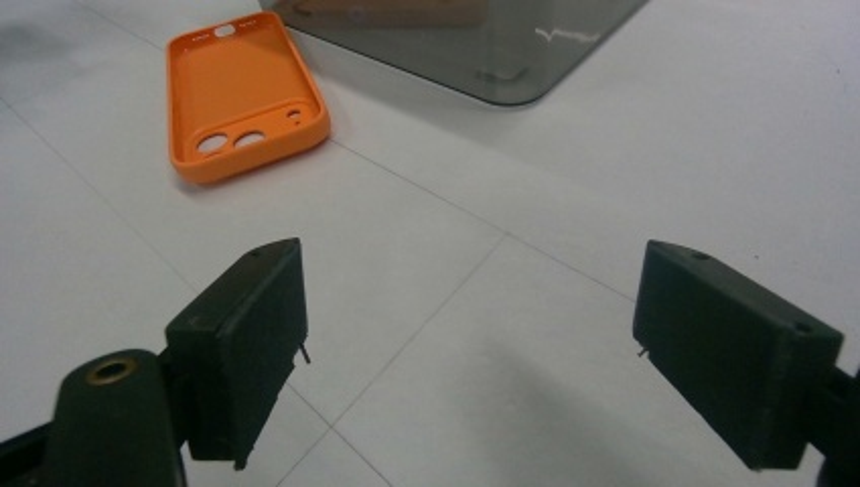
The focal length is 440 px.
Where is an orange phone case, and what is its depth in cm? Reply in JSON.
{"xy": [246, 94], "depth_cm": 24.8}
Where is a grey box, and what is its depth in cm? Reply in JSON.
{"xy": [487, 39], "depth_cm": 19.8}
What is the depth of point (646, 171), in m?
0.18
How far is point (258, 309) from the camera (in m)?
0.07
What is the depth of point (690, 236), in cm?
16.3
